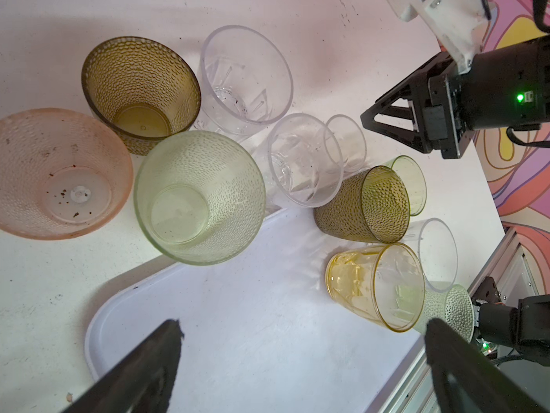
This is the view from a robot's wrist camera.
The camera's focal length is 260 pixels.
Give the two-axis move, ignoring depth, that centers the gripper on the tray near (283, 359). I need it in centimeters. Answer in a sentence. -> Pointing the fingers straight at the tray calls for a shift of 1.9 cm to the left and 19.8 cm down.
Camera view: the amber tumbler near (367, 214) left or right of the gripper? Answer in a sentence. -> To grasp the amber tumbler near (367, 214), the jaws have to slide right.
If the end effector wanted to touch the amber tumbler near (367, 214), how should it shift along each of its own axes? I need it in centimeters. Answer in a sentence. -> Move the gripper 6.7 cm to the right, 5.3 cm down and 16.0 cm forward.
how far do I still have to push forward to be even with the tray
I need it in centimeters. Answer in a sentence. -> The gripper's remaining advance to be level with the tray is 11.6 cm.
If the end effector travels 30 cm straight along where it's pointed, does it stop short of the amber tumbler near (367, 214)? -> No.
